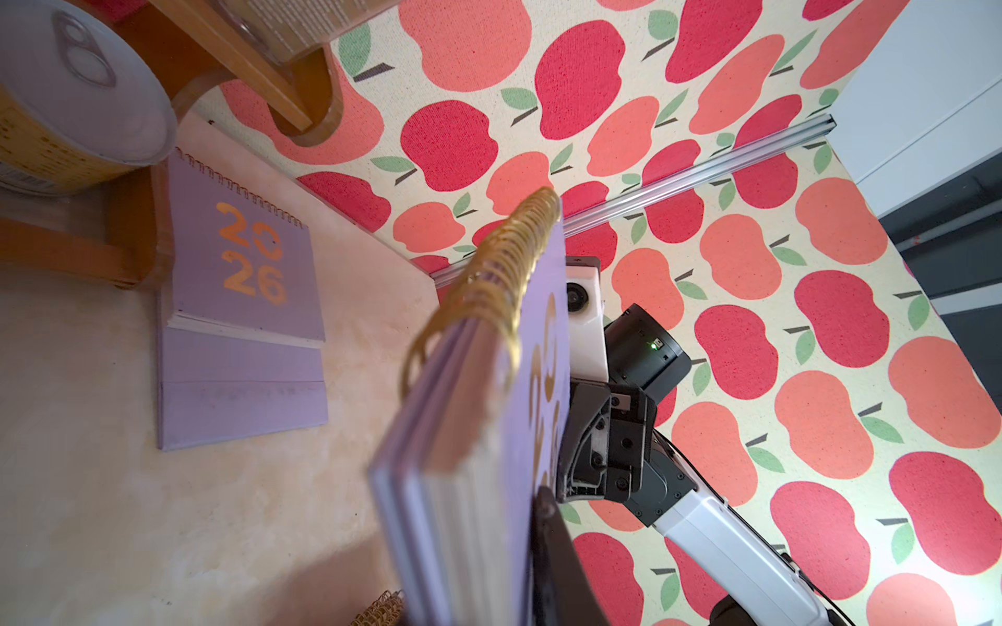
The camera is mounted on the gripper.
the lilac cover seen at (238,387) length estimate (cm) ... 14.3
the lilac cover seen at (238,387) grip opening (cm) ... 7.4
